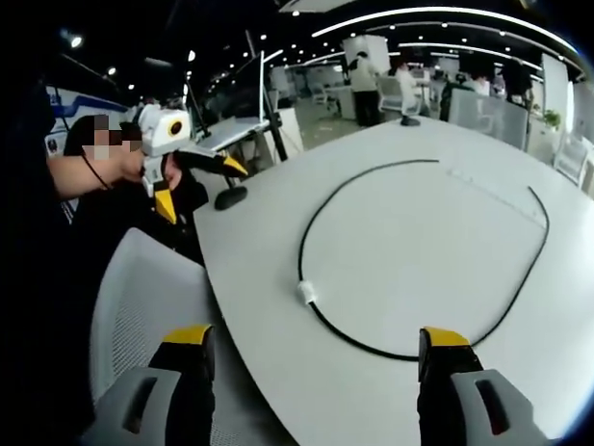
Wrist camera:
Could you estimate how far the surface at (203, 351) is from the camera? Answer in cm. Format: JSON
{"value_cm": 7.1}
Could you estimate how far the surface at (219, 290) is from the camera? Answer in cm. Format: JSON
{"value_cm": 31.4}
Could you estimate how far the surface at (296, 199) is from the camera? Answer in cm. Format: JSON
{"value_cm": 46.6}
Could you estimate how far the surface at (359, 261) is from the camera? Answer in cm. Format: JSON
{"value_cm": 29.0}
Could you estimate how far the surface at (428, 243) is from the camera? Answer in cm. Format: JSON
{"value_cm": 27.6}
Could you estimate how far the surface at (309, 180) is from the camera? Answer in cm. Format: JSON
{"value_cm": 52.3}
